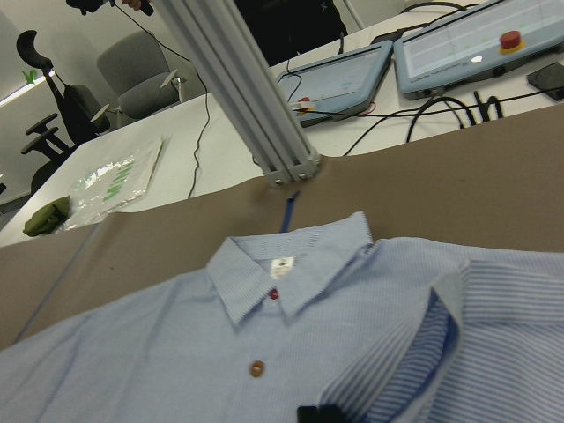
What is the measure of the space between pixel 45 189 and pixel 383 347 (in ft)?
4.694

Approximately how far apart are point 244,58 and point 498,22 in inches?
20.84

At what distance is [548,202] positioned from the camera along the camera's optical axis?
0.317 metres

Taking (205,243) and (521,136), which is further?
(205,243)

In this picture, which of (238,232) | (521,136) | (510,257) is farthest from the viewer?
(238,232)

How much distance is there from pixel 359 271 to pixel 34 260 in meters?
0.627

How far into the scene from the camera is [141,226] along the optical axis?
614 mm

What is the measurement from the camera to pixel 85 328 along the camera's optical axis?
0.490 meters

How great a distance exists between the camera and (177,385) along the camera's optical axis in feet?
1.187

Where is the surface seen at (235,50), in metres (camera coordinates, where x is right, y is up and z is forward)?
(-0.045, 0.152, 0.388)

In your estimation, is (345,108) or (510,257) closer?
(510,257)

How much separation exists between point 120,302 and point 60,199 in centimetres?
77.7

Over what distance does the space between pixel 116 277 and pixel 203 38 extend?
0.332 m

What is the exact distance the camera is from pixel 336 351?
1.026 feet

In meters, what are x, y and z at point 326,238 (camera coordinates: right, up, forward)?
(0.042, -0.027, 0.392)

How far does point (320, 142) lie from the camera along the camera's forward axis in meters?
0.754

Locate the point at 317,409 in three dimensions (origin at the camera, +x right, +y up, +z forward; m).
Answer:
(0.016, -0.090, 0.184)

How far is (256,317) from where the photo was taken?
37.5 cm

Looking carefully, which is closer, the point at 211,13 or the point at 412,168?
the point at 211,13

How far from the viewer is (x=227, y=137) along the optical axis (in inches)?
38.16

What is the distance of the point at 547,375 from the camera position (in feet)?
0.716

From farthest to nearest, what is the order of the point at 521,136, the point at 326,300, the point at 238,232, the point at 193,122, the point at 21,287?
the point at 193,122
the point at 21,287
the point at 238,232
the point at 521,136
the point at 326,300

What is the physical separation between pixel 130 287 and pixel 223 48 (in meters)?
0.311
